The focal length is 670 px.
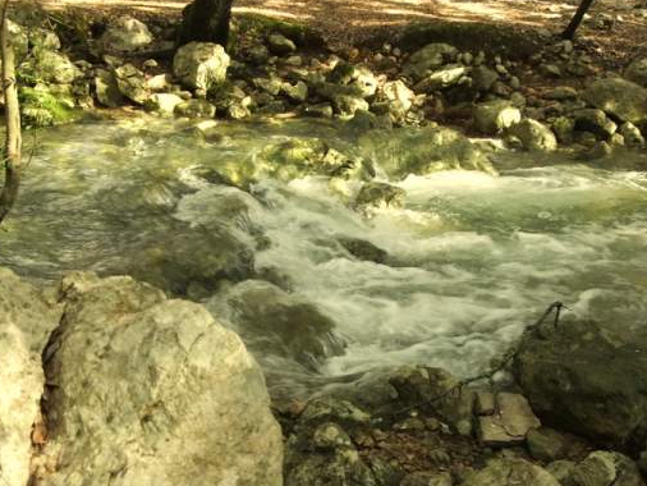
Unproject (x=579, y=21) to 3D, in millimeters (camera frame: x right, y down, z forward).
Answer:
(6765, -5852, 17830)

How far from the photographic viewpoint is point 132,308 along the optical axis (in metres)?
3.44

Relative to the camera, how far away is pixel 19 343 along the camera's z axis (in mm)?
3020

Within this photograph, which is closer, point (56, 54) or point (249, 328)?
point (249, 328)

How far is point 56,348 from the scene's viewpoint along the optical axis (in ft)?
10.5

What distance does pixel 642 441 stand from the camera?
5638mm

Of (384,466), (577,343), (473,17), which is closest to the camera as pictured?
(384,466)

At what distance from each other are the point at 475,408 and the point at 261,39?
13.4 metres

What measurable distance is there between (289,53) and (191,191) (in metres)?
7.83

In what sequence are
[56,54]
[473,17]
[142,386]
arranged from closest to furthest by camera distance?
[142,386] → [56,54] → [473,17]

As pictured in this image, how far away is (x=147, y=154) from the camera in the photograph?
11905 mm

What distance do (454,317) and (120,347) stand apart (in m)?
5.51

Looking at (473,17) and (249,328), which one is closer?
(249,328)

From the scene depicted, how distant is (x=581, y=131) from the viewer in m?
15.4

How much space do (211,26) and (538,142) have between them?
7.93 m

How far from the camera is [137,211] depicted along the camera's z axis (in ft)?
31.5

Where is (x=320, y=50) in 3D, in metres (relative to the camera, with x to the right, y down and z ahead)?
(-0.08, -4.96, 17.41)

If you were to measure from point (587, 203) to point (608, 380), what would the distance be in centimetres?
694

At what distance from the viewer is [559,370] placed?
19.3 ft

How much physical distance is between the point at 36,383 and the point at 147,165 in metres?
8.69

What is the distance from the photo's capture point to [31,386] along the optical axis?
297 cm

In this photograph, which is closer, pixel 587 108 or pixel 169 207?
pixel 169 207

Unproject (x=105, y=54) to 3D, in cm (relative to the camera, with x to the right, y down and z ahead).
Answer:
(-494, -427, 1529)
